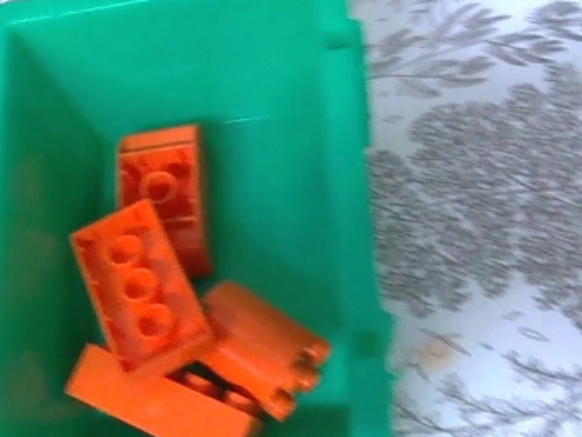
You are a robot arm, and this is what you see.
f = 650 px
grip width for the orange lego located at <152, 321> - 32 mm
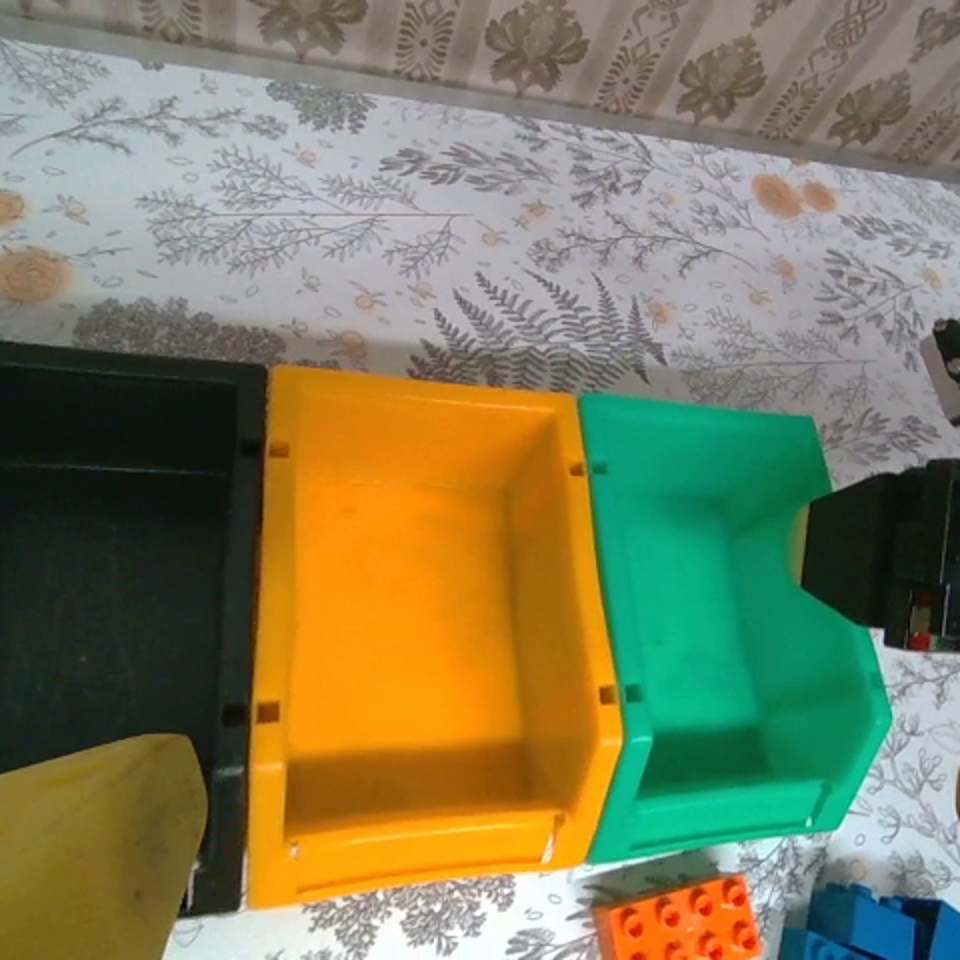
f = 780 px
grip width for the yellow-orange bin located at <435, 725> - 120 mm
